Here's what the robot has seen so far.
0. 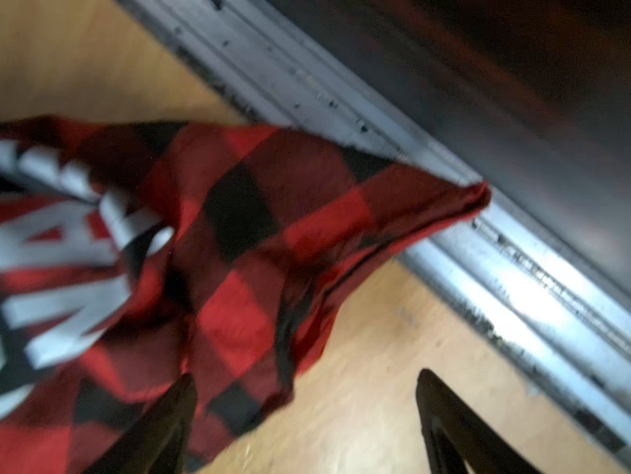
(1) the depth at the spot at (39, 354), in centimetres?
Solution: 9.3cm.
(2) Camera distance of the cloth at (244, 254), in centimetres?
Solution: 12.2cm.
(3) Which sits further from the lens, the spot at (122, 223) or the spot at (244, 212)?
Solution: The spot at (244, 212).
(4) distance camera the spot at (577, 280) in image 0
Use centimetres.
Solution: 14.5cm.
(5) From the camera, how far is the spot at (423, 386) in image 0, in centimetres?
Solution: 9.5cm.
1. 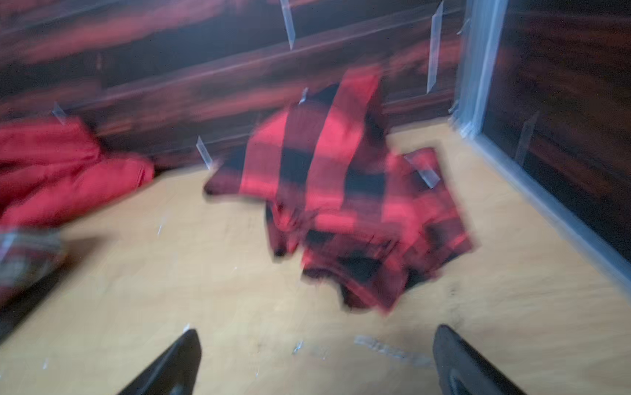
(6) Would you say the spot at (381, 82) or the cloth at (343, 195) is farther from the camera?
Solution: The spot at (381, 82).
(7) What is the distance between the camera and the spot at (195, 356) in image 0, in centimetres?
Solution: 13.9cm.
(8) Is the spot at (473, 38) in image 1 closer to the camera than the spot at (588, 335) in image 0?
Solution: No.
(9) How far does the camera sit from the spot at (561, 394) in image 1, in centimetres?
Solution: 14.3cm.
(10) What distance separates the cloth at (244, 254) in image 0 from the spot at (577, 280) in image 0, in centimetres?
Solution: 16.9cm.
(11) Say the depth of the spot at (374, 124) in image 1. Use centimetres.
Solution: 25.8cm.
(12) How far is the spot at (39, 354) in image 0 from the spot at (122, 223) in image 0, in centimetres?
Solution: 5.3cm.
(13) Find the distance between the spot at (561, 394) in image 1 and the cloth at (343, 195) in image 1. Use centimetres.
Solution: 17.3cm.
